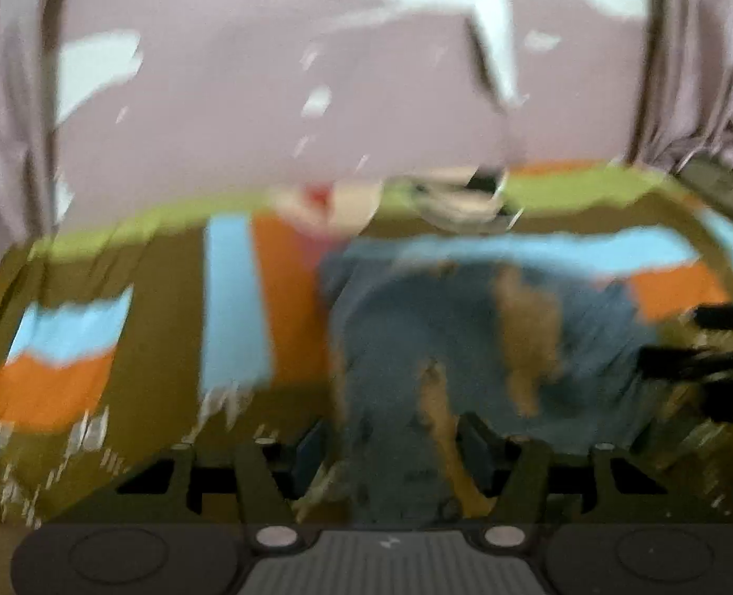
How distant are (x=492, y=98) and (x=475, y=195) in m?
0.167

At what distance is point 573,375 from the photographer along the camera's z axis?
0.193 m

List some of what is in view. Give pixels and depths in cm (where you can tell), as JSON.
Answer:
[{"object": "pants", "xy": [471, 343]}, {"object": "striped blanket", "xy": [234, 301], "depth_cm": 28.8}]

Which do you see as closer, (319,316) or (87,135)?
(319,316)

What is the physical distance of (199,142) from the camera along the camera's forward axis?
0.387 m

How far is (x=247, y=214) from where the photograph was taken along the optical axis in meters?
0.369

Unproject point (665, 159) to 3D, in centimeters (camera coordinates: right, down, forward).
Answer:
(57.2, -28.4, 56.0)

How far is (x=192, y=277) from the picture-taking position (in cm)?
30.6

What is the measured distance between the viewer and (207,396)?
21.7 centimetres

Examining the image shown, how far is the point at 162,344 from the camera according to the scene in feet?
0.828

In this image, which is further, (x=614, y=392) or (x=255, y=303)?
(x=255, y=303)

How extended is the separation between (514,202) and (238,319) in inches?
13.14

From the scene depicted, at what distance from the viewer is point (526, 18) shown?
40.6 centimetres

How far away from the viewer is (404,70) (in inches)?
16.36

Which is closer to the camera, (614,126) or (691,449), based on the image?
(691,449)

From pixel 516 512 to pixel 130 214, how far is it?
1.567 ft

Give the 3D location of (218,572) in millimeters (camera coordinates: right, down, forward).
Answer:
(-24, 41, 46)

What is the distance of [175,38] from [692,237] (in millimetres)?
648
